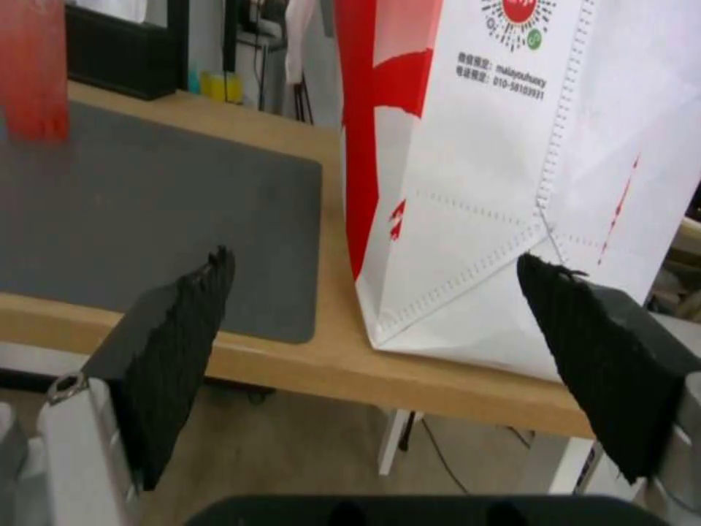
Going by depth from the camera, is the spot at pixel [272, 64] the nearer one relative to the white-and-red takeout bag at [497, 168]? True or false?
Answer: False.
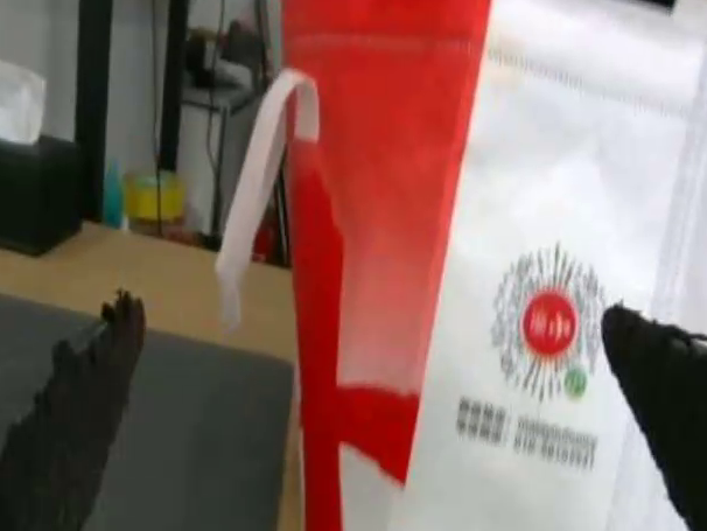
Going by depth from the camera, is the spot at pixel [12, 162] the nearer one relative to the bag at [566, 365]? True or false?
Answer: False.
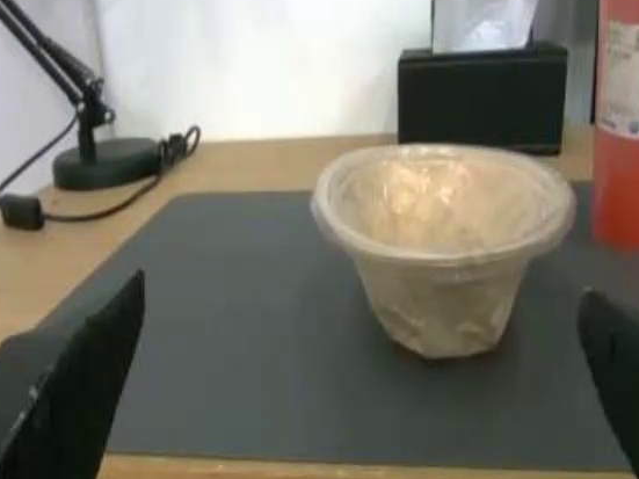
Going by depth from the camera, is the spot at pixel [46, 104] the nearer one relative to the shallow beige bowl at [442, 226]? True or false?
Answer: False.
